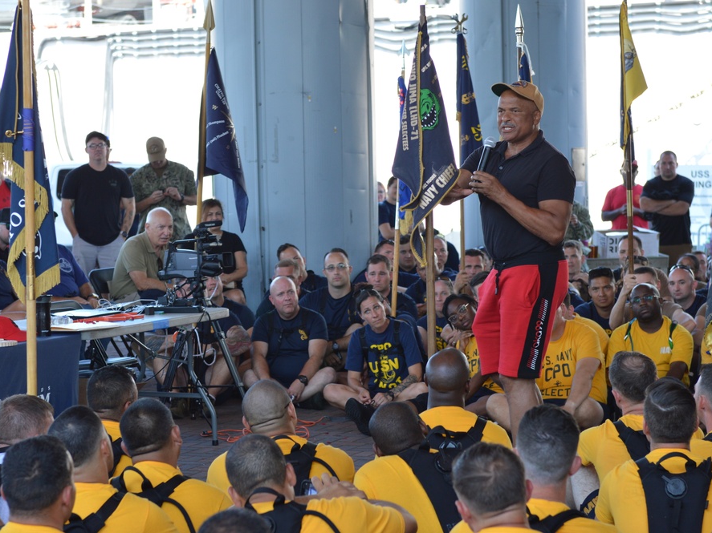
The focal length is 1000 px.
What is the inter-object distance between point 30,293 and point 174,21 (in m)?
17.4

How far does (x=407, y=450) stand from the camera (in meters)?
4.03

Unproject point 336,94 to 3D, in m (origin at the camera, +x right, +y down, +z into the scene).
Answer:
(-0.21, -1.86, 10.89)

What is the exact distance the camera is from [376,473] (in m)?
3.91

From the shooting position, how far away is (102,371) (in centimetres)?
462

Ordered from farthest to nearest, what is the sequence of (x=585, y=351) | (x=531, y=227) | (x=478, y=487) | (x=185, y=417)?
(x=185, y=417), (x=585, y=351), (x=531, y=227), (x=478, y=487)

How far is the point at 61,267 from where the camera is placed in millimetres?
8900

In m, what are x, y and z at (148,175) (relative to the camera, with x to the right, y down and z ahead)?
(-2.30, -1.01, 11.13)

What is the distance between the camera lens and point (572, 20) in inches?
581

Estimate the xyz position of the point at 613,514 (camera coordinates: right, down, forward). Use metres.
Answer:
(0.94, 0.91, 3.69)

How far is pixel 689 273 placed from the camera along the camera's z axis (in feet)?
28.7

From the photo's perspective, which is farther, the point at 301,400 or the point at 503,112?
the point at 301,400

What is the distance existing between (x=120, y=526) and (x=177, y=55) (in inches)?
721

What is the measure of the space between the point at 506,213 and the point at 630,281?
3279 mm

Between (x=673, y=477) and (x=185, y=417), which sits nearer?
(x=673, y=477)

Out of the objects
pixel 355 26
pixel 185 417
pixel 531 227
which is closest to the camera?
pixel 531 227

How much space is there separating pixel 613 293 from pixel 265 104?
14.6 ft

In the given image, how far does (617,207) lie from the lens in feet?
46.0

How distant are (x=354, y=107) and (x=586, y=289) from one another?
3296 millimetres

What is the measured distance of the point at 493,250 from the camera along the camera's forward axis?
16.0 feet

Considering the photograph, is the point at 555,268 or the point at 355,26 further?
the point at 355,26

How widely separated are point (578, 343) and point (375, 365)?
174 cm

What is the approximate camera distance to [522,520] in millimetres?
2660
